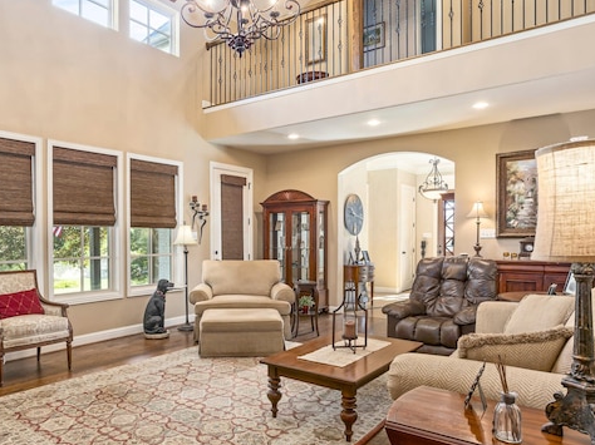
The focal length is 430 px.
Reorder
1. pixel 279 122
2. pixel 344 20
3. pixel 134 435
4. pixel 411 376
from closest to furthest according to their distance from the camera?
pixel 411 376
pixel 134 435
pixel 279 122
pixel 344 20

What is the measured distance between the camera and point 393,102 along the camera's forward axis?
4668mm

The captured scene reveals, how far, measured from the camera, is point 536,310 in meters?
2.58

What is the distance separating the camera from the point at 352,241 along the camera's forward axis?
24.9 feet

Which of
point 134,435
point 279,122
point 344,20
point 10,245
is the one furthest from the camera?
point 344,20

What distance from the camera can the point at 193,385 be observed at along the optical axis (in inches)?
134

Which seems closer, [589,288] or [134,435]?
[589,288]

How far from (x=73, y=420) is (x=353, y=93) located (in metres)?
4.09

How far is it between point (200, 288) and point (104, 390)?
1.70m

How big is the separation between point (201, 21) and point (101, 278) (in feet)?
13.2

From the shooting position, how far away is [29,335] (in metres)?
3.45

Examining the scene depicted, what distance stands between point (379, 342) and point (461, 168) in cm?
335

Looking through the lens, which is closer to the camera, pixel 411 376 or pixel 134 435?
pixel 411 376

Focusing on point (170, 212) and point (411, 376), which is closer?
point (411, 376)

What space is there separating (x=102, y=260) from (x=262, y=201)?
120 inches

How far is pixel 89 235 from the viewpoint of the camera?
485 centimetres

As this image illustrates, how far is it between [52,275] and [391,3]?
6.20 m

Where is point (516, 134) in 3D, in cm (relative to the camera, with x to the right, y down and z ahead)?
(262, -106, 552)

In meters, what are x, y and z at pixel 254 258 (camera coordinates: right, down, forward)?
(-0.75, 0.62, 7.28)

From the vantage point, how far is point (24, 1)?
164 inches

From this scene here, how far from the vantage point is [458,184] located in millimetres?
5897

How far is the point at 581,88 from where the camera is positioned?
4306 mm

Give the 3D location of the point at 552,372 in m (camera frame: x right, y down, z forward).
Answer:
(1.05, 0.63, 1.90)
